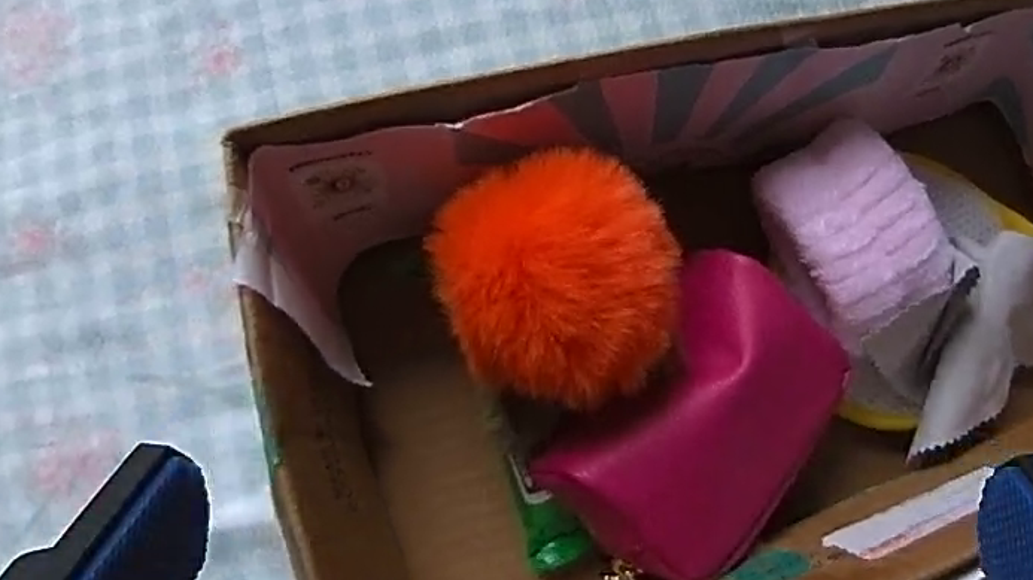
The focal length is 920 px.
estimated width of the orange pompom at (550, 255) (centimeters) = 7
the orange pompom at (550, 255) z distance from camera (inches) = 10
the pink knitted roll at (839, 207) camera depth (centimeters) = 30
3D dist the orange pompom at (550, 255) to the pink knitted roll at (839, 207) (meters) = 0.11
